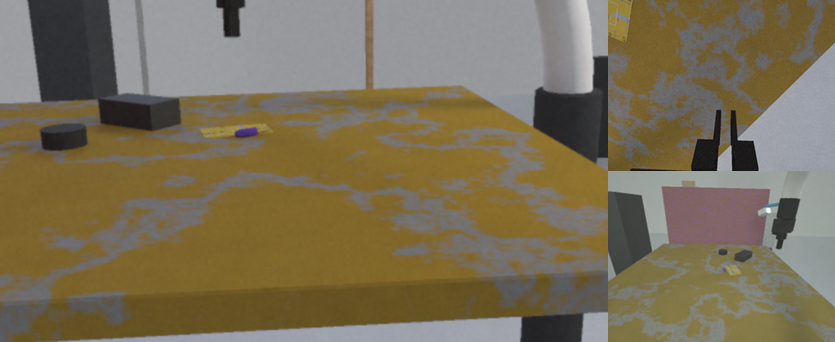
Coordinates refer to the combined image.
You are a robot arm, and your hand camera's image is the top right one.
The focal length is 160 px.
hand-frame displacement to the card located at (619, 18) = 15.2cm left; 8.4cm up; 10.3cm forward
